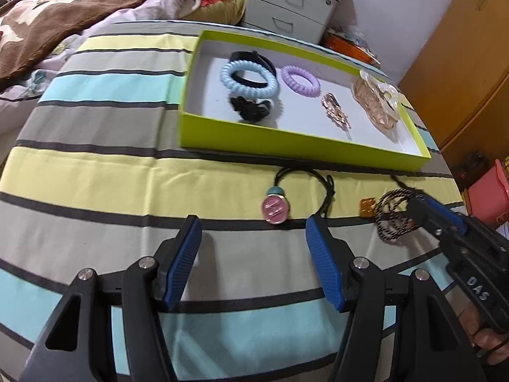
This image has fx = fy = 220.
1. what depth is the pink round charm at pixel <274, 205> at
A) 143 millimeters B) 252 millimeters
A)
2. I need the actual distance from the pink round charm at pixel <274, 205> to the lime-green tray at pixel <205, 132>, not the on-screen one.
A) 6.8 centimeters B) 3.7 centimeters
A)
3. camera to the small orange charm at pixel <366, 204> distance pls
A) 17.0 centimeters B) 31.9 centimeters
A)
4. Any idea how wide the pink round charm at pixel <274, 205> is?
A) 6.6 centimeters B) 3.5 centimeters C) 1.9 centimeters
C)
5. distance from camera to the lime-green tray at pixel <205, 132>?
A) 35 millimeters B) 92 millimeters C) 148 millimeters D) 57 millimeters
C)
